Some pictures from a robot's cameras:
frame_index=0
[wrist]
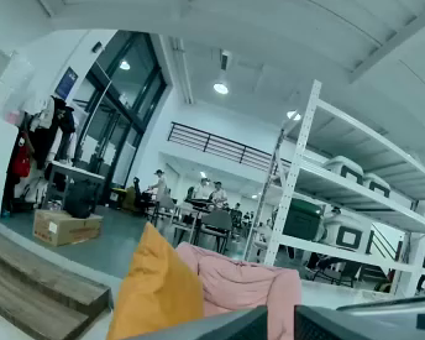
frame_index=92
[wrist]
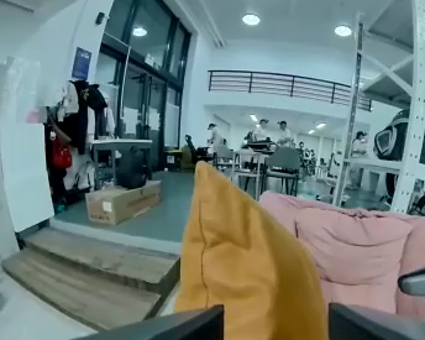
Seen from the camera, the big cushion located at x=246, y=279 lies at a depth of 0.16 metres.
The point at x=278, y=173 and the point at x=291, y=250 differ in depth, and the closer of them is the point at x=291, y=250.
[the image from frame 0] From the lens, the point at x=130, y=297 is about 0.41 metres away.
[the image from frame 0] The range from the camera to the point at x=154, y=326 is 0.37 metres.
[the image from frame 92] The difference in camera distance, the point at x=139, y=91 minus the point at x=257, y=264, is 4.16 metres.
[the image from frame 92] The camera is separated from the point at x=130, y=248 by 1.46 metres.
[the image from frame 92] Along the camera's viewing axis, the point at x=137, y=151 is 2.27 metres out.
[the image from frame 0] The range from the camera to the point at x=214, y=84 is 6.24 metres.
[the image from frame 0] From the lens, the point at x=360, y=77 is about 1.49 metres away.
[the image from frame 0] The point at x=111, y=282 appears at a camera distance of 1.43 metres.
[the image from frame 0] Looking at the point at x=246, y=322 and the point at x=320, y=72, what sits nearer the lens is the point at x=246, y=322.
